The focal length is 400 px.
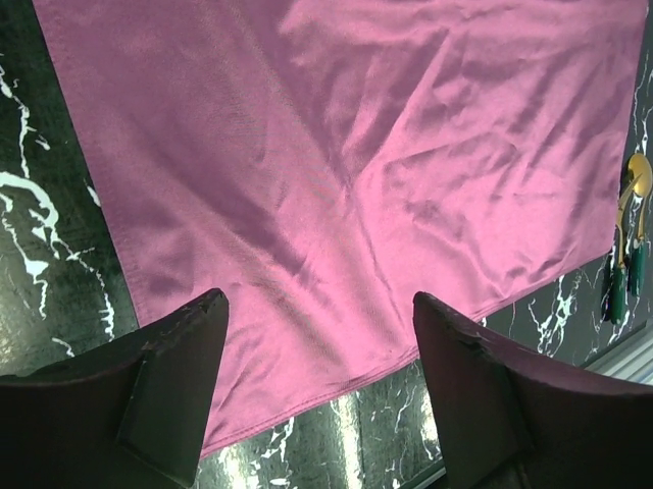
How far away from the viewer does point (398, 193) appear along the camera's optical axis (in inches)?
10.52

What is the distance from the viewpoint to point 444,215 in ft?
0.968

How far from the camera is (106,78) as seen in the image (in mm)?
170

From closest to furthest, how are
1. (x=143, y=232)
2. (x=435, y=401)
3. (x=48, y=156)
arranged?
(x=435, y=401), (x=48, y=156), (x=143, y=232)

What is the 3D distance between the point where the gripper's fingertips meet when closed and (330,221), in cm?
10.1

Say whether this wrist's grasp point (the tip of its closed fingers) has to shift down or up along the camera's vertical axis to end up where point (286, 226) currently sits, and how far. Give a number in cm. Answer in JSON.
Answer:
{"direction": "up", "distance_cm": 3.2}

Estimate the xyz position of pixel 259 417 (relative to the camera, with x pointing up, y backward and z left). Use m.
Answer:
(-0.107, -0.252, 0.043)

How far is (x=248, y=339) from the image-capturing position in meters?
0.234

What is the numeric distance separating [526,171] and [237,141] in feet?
0.825

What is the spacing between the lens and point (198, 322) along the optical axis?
0.369ft

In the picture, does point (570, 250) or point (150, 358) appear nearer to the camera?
point (150, 358)

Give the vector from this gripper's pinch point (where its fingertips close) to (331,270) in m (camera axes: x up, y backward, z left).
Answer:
(0.005, -0.104, -0.004)

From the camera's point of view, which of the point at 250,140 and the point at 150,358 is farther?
the point at 250,140

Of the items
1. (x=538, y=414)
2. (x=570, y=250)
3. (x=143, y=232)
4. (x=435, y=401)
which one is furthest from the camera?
(x=570, y=250)

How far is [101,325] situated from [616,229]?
19.87 inches

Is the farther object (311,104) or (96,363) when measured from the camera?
(311,104)

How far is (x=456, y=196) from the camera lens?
0.297 metres

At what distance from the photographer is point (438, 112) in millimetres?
269

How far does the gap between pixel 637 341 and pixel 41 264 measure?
0.691 m

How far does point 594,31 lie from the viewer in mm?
338

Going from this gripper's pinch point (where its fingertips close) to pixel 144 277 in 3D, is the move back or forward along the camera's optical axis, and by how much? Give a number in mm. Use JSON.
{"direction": "forward", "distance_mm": 48}

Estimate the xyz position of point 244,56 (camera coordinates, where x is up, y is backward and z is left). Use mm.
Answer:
(95, -196, 42)

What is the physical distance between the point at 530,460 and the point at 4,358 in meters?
0.208

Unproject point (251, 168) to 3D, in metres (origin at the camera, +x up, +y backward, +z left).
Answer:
(0.042, -0.212, 0.041)

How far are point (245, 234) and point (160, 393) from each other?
0.137 metres

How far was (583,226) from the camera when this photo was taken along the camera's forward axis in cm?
40.3
